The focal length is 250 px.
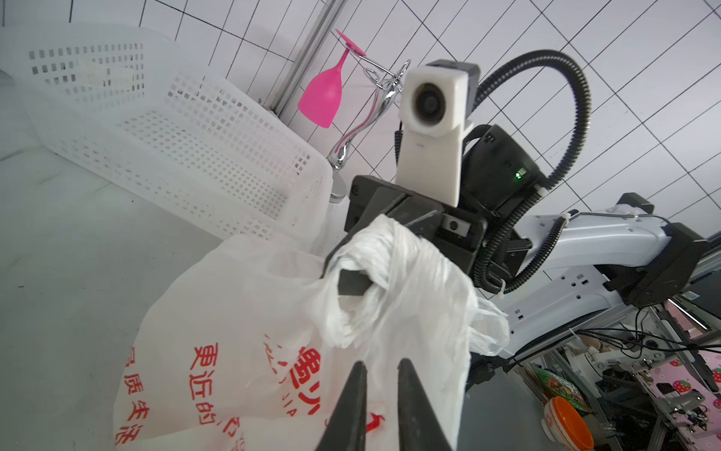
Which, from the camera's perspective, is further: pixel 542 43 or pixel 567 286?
pixel 542 43

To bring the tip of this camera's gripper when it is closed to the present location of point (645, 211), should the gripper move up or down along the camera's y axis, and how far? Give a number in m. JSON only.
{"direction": "up", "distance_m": 0.069}

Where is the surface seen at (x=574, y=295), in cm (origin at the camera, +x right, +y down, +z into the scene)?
(31.6, 10.1, 39.7)

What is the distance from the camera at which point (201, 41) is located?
1.759 feet

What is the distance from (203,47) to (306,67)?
23.3cm

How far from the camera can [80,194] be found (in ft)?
0.93

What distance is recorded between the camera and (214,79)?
45.2cm

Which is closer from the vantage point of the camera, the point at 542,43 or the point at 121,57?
the point at 121,57

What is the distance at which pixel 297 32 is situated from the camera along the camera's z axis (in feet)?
2.08

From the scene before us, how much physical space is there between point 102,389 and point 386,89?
0.65 metres

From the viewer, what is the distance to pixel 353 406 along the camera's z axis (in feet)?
0.23

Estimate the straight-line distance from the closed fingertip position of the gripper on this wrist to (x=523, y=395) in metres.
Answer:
0.81

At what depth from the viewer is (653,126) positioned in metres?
0.53

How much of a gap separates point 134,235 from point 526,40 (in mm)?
741

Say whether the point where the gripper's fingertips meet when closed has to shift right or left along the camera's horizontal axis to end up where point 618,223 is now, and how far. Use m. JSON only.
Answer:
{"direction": "right", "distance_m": 0.294}

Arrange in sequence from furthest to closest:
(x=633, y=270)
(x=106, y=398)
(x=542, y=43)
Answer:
(x=542, y=43)
(x=633, y=270)
(x=106, y=398)

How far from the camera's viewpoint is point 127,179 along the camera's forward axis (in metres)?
0.32

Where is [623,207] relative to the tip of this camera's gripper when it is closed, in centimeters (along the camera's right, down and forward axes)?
(32.5, -7.4, 23.2)

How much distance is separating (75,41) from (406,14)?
56.8cm

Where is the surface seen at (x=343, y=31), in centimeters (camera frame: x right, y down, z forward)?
(-7.2, -44.6, 61.6)

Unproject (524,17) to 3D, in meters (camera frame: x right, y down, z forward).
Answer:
(0.306, -0.397, 0.512)

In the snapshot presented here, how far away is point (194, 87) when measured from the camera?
0.45 m

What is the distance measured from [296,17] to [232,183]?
1.346 feet

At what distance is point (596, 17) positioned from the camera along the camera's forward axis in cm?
48.8

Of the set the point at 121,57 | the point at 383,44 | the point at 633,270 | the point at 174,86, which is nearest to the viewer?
the point at 633,270

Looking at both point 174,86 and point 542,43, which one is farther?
point 542,43

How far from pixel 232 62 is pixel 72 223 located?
471mm
